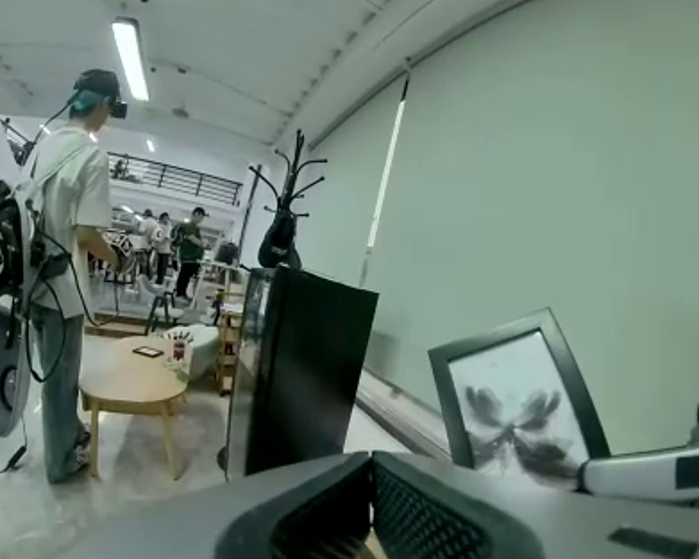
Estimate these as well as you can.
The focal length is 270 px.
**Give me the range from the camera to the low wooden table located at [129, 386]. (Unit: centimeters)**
97.2cm

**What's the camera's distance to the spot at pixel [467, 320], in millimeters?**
881mm

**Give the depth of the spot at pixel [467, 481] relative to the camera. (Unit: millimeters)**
64mm

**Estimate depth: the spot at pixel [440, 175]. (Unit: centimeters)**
116.4cm

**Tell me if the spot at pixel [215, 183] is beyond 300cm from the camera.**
yes

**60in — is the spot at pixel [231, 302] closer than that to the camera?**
no

